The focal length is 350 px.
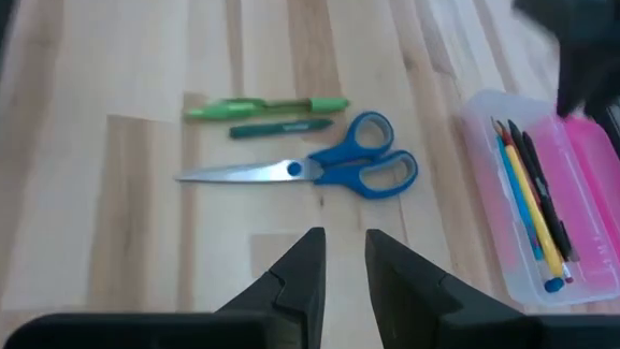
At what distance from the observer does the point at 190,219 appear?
0.704ft

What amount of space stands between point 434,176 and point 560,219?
168mm

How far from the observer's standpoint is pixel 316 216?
255 mm

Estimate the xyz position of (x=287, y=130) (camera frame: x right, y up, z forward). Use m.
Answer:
(-0.017, 0.034, 0.269)

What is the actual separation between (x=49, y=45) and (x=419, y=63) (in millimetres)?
334

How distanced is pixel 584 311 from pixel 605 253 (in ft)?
0.21

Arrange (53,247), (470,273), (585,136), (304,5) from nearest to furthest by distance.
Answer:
(53,247) < (470,273) < (304,5) < (585,136)

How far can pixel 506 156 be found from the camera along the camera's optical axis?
0.37m

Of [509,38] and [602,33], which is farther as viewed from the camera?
[509,38]

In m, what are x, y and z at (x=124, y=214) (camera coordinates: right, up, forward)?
(-0.106, -0.023, 0.199)

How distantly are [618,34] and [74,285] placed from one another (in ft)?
1.16

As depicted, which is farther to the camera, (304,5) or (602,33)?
(304,5)

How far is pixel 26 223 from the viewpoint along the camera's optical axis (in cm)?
17.8

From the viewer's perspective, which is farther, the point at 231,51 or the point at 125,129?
the point at 231,51

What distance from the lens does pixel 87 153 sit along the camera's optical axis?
0.666ft

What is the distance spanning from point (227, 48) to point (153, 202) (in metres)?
0.14

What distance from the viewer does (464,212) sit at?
0.33 metres

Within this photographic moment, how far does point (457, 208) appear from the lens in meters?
0.33

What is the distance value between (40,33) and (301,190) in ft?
0.63

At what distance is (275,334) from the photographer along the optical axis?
0.04m

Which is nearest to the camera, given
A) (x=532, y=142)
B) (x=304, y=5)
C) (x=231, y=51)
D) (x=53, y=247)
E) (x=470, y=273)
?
(x=53, y=247)

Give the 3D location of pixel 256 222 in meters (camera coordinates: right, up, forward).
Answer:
(-0.036, -0.032, 0.232)

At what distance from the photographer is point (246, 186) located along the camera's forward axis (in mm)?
239
